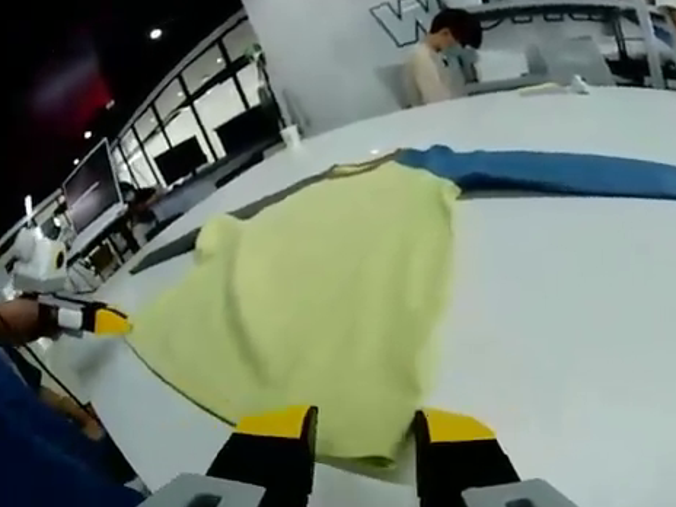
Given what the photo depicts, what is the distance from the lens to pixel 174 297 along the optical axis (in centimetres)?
33.6

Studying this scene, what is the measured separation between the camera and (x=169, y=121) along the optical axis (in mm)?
4358

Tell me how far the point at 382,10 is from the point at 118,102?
4528 millimetres

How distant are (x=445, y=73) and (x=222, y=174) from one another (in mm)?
1903

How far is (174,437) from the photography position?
15.2cm

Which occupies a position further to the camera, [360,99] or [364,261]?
[360,99]

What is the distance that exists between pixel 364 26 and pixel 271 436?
9.792 ft

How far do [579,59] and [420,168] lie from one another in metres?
1.593

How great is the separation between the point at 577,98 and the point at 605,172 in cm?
56.5

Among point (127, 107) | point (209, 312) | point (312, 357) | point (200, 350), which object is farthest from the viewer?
point (127, 107)

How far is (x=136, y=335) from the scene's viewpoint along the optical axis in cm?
29.4

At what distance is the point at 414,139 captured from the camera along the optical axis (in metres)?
0.559

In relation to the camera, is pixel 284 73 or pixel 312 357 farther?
pixel 284 73

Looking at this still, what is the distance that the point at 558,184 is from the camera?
8.85 inches

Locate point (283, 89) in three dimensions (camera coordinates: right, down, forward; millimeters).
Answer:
(-521, -1531, 2562)

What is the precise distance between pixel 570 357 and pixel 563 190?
185mm

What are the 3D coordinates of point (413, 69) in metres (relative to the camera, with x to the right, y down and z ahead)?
(0.329, -0.847, 1.199)

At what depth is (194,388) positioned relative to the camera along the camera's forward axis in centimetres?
18.7

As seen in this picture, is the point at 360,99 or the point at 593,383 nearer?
the point at 593,383

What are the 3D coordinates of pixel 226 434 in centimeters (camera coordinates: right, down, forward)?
(-6.5, 10.1, 14.5)

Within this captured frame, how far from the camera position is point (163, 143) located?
4.646 m

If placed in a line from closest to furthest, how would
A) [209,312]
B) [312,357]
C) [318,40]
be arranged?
[312,357]
[209,312]
[318,40]

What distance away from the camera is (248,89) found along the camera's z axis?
11.758ft
